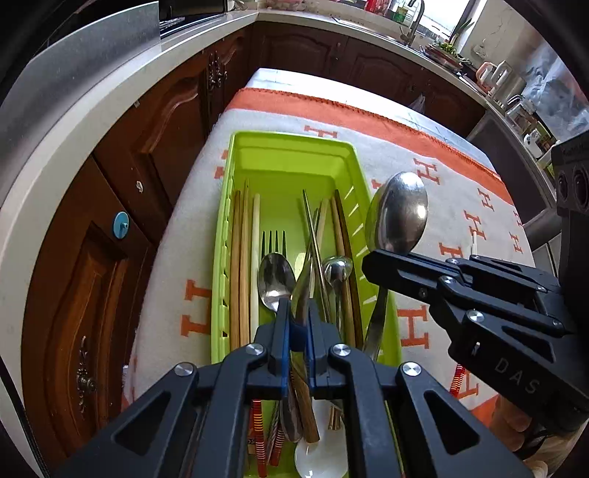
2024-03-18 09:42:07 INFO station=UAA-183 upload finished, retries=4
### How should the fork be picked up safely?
By its handle, away from the tines.

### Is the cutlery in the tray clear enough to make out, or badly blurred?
Clear enough to make out.

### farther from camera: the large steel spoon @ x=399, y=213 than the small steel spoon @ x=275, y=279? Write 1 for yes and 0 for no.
0

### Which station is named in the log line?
The log line names station UAA-183.

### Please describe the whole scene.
A black gripper is working over a lime green tray of chopsticks, spoons and other cutlery in a kitchen. The tray sits on a pale cloth with orange markings and an orange band. Dark wooden cabinets and a light countertop curve around behind it, with a sink and window at the back.

